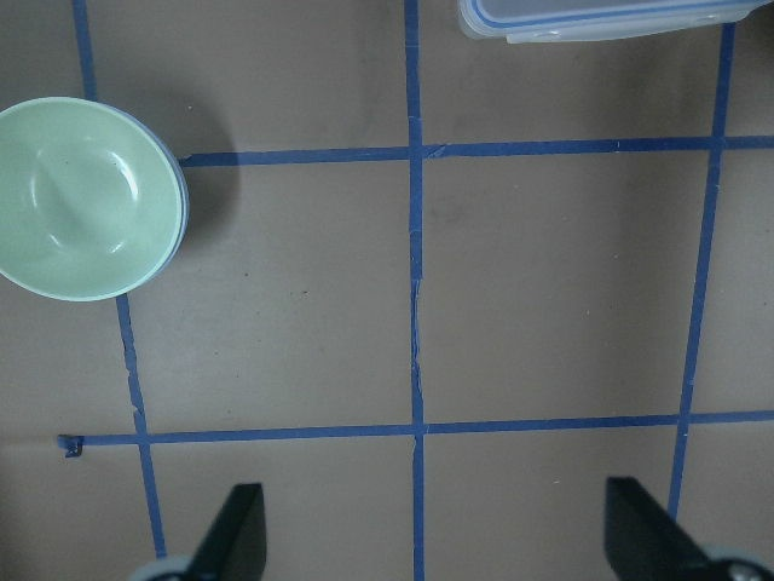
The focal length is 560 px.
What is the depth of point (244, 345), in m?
0.48
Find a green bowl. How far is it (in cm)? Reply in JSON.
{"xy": [94, 194], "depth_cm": 43.3}
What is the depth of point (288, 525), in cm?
52.9
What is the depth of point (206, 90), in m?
0.43
